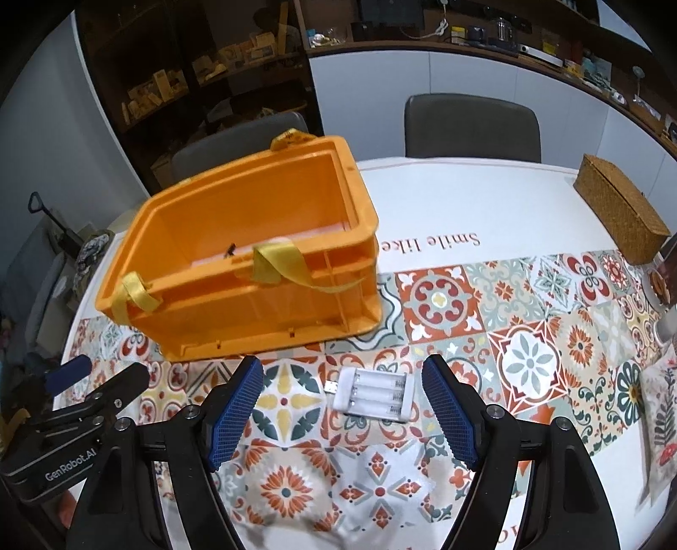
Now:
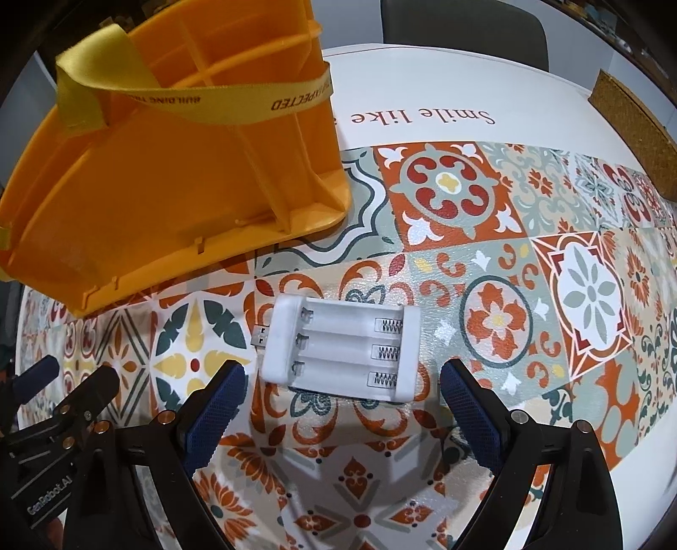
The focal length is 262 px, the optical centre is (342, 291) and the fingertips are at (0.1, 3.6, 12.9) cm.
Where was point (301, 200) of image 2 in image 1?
[355, 313]
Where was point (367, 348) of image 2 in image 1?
[387, 394]
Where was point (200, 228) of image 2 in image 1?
[293, 323]
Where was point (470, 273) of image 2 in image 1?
[445, 356]
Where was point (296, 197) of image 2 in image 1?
[353, 312]
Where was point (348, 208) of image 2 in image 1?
[380, 320]
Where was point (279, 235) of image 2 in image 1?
[341, 333]
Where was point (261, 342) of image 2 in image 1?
[330, 390]
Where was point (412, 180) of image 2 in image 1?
[417, 299]
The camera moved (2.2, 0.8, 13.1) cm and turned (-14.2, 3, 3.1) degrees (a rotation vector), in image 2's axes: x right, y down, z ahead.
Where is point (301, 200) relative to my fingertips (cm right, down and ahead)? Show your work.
Match in image 1: (355, 313)
Lens distortion: too large to triangulate
Depth ~ 14.0 cm
Right of the camera ~ -2.3 cm
Down from the camera ~ -5.1 cm
Offset = (right, down, depth) - fingertips = (-2.3, -5.1, 14.0) - (0.1, 3.6, 12.9) = (-2.4, -8.7, 1.1) cm
Between the fingers? no
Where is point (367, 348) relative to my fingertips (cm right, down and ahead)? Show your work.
Match in image 1: (387, 394)
Lens distortion: too large to triangulate
Depth ~ 12.7 cm
Right of the camera = (x - centre x) * depth / focal length = (367 - 342) * 12.7 / 262 = 1.2 cm
Down from the camera = (y - centre y) * depth / focal length = (348 - 291) * 12.7 / 262 = 2.8 cm
Offset = (right, down, depth) - fingertips = (1.2, 2.8, 12.7) - (0.1, 3.6, 12.9) = (1.1, -0.8, -0.2) cm
Between the fingers? yes
